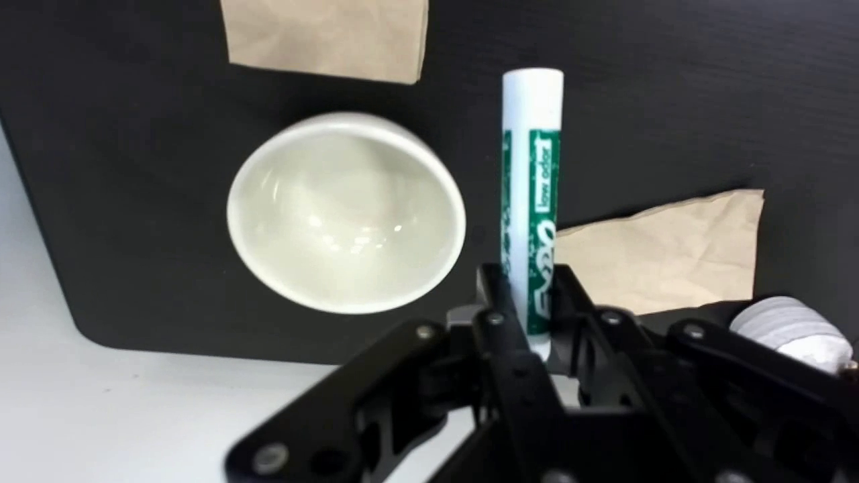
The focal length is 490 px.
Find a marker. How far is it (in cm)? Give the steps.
Pixel: (530, 167)
Edges: (501, 214), (556, 215)
Apparent size = √((556 − 501)² + (215 − 214)²) = 55 px
Physical size ≈ 1.7 cm
Distance = focal length × physical size / apparent size = 490 × 1.7 / 55 = 15.1 cm
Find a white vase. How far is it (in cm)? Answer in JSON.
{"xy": [782, 327], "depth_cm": 37.9}
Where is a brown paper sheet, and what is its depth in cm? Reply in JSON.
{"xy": [661, 252], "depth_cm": 36.6}
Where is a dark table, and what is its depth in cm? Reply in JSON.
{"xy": [154, 201], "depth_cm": 32.4}
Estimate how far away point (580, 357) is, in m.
0.13
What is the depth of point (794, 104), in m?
0.31
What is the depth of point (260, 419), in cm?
51.2
